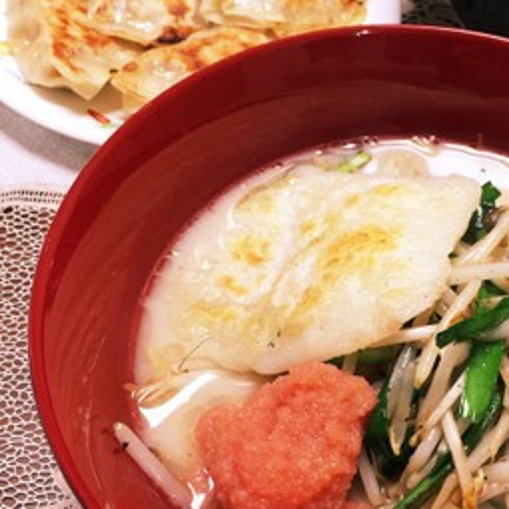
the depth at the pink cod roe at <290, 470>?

37.2cm

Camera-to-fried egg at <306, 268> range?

42.8cm

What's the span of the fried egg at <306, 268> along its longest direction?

10.6cm

